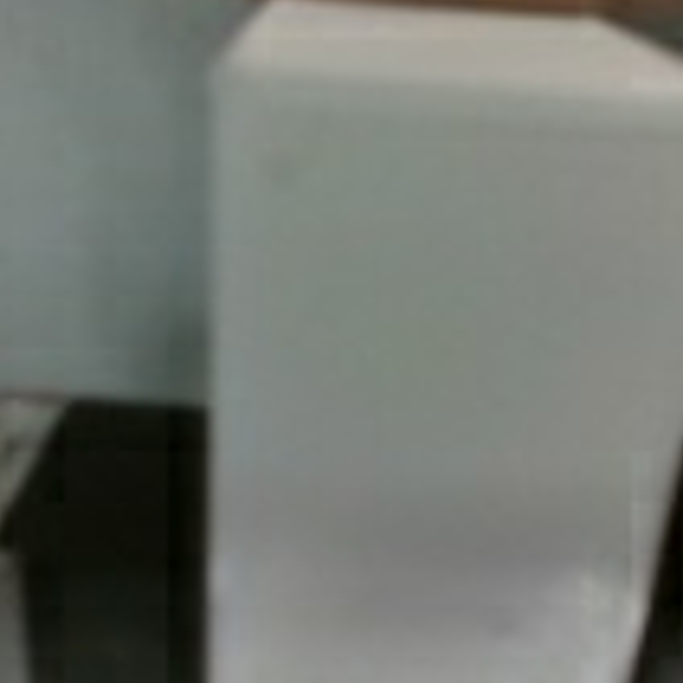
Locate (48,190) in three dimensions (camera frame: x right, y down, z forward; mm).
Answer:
(-23, -12, 79)

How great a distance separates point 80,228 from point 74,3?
0.056 feet

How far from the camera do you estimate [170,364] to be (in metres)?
0.084

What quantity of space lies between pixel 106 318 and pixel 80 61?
2.1cm

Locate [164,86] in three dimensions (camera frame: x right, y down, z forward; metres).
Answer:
(-0.014, -0.020, 0.076)

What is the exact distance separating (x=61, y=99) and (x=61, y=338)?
20mm

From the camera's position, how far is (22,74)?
7.6 cm

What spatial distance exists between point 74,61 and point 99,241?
0.014 meters

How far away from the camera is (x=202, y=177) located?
7.9 centimetres

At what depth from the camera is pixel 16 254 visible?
0.266 feet

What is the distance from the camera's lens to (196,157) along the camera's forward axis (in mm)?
78

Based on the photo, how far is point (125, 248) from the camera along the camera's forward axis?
0.265 ft

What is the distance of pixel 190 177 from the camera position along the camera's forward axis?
0.079 meters

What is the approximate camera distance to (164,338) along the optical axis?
3.28 inches

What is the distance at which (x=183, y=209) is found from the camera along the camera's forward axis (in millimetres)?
80

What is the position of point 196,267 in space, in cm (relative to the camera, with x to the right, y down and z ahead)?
(-1.2, -0.6, 8.1)
